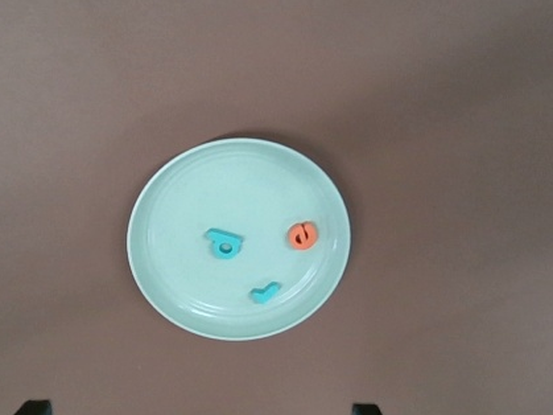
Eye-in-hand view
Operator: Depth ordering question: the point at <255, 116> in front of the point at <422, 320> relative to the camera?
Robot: yes
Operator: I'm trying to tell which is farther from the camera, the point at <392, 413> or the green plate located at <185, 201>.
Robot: The point at <392, 413> is the more distant one.
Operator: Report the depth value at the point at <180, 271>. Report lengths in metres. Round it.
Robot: Depth: 0.48m.
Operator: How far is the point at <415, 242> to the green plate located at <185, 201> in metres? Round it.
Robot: ~0.22m
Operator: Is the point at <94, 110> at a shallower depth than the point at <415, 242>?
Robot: yes
